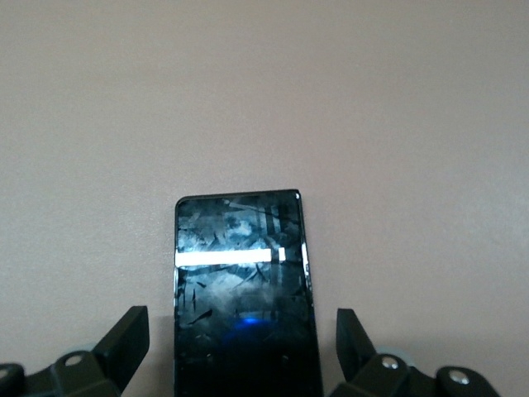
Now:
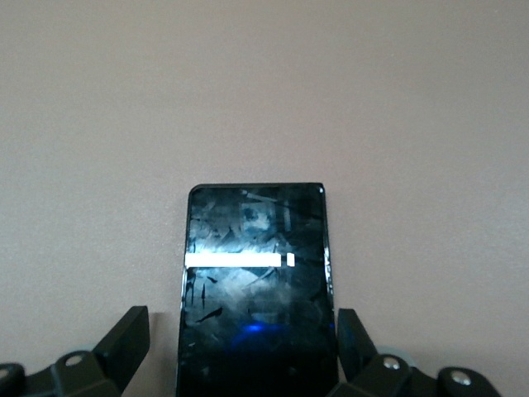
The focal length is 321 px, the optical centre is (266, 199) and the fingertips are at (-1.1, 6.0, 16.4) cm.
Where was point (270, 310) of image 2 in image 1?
[256, 309]
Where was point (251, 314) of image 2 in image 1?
[239, 314]
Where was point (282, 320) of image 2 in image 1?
[267, 317]
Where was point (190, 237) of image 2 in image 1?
[179, 247]
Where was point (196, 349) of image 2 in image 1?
[190, 348]
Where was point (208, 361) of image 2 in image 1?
[202, 358]
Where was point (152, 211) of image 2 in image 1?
[137, 223]
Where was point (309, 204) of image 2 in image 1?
[287, 210]
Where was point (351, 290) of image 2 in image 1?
[325, 287]
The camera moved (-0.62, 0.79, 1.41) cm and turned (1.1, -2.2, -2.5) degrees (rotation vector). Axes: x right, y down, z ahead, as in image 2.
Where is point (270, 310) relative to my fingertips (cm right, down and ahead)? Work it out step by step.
Match in image 1: (256, 309)
Lens distortion: small
With the camera's turn undone = (256, 309) rotated by (-1.1, 2.2, 2.5) degrees = (263, 316)
Parallax in x = 263 - 270 = -7 px, too small to triangulate
Estimated depth ≈ 15.2 cm
Right of the camera = (x - centre x) · depth / focal length = (270 - 266) · 15.2 / 321 = 0.2 cm
Down from the camera = (y - centre y) · depth / focal length = (310 - 199) · 15.2 / 321 = 5.3 cm
Offset = (right, down, depth) - fingertips = (0.2, 5.3, 15.2) - (-1.1, 6.0, 16.4) = (1.3, -0.7, -1.2) cm
Between the fingers? yes
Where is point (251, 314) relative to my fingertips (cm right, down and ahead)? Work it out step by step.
Match in image 1: (239, 314)
Lens distortion: small
With the camera's turn undone = (239, 314) rotated by (-1.1, 2.2, 2.5) degrees = (246, 320)
Parallax in y = 320 - 314 = 6 px, too small to triangulate
Estimated depth ≈ 15.1 cm
Right of the camera = (x - centre x) · depth / focal length = (251 - 266) · 15.1 / 321 = -0.7 cm
Down from the camera = (y - centre y) · depth / focal length = (314 - 199) · 15.1 / 321 = 5.4 cm
Offset = (right, down, depth) - fingertips = (-0.7, 5.4, 15.1) - (-1.1, 6.0, 16.4) = (0.4, -0.6, -1.3) cm
Between the fingers? yes
